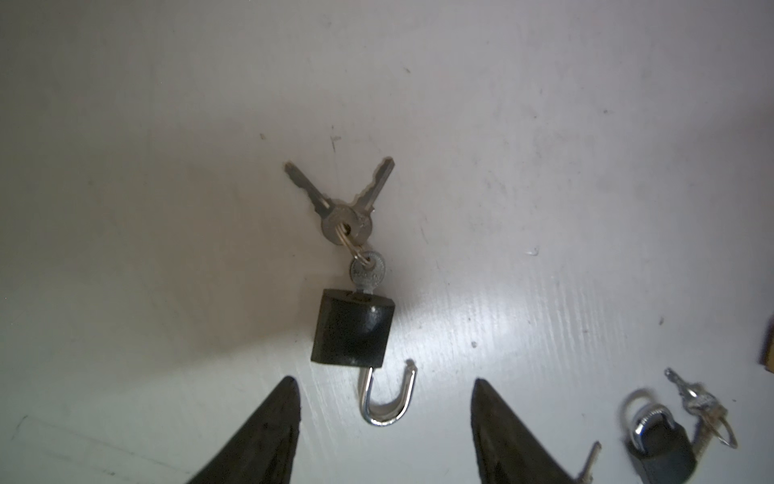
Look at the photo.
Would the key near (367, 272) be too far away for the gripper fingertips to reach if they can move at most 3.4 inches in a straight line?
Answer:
No
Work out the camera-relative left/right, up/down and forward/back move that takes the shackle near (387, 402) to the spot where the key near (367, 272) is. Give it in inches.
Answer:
0.4 inches left / 2.4 inches up / 0.5 inches back
